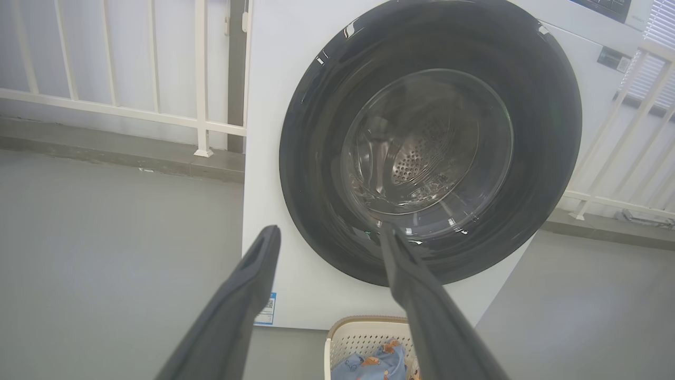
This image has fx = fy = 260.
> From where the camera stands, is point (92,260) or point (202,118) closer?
Going with point (92,260).
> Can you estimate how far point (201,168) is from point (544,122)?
~110.9 cm
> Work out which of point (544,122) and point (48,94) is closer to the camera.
It's point (544,122).
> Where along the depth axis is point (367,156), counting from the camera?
Roughly 43.0 cm from the viewpoint.
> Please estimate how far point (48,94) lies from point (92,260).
roughly 89.5 cm
